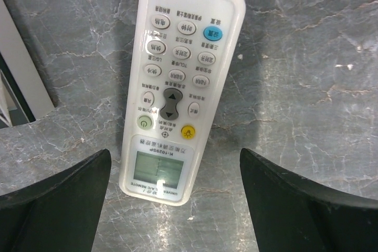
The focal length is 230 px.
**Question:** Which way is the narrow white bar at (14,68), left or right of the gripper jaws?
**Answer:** Aligning the TCP with the narrow white bar at (14,68) requires a shift to the left.

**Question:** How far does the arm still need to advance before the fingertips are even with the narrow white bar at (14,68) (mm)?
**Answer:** Along the tool axis, the narrow white bar at (14,68) sits beyond the tool tip by 26 mm.

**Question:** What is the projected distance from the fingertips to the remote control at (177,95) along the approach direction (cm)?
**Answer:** The approach depth from the fingertips to the remote control at (177,95) is about 0.7 cm.

